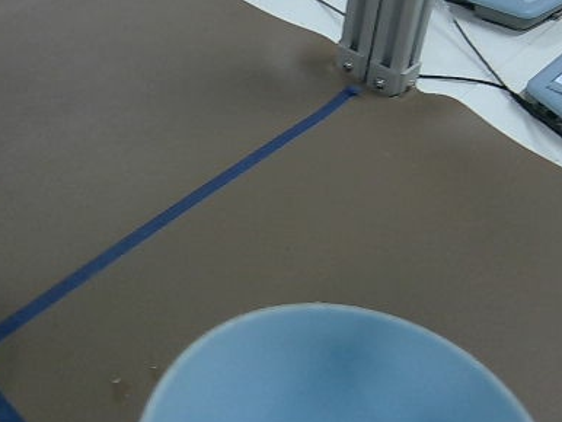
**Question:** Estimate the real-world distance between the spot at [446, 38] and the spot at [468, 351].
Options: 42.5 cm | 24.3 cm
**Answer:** 42.5 cm

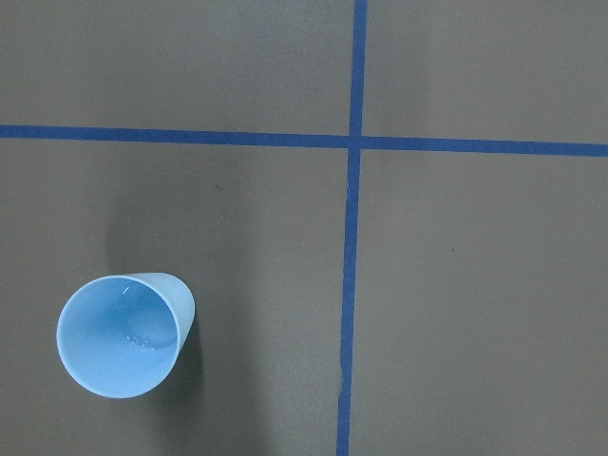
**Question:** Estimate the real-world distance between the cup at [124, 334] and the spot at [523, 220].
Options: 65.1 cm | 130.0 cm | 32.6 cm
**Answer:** 32.6 cm

